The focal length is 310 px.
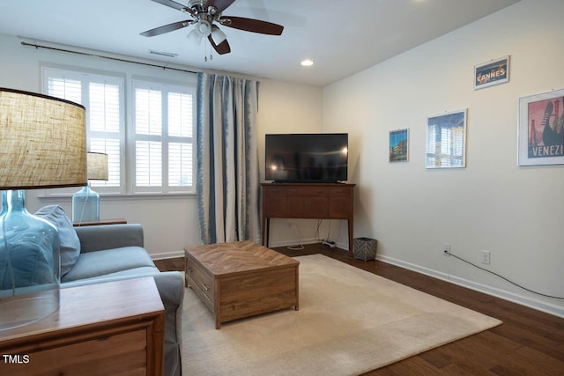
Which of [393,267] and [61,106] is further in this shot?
[393,267]

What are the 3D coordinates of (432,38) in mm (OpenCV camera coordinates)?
(1659, -1654, 3400)

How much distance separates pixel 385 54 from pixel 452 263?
8.51 ft

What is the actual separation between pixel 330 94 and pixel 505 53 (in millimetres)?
2657

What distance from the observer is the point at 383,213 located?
13.5ft

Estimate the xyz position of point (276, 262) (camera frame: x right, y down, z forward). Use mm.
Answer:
(-45, 594, 2441)

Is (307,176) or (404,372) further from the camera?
(307,176)

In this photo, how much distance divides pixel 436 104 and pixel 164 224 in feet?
12.1

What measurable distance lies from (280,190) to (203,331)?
2466mm

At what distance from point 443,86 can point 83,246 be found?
3.86 m

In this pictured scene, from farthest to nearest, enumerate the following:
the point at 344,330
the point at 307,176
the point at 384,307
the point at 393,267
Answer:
the point at 307,176, the point at 393,267, the point at 384,307, the point at 344,330

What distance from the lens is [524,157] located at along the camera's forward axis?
2645 millimetres

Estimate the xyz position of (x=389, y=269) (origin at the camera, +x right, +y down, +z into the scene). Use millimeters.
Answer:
(1302, 978, 3715)

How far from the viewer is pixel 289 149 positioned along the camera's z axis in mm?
4539

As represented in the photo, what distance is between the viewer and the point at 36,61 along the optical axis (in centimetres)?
349

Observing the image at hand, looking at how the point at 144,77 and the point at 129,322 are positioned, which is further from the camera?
the point at 144,77

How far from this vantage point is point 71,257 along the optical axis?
214 centimetres

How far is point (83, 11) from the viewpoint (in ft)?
9.38

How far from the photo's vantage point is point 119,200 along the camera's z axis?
12.9ft

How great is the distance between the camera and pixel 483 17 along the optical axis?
115 inches

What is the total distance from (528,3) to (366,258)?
3050mm

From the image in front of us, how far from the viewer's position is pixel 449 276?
327 cm

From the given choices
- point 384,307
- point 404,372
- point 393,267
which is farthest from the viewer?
point 393,267
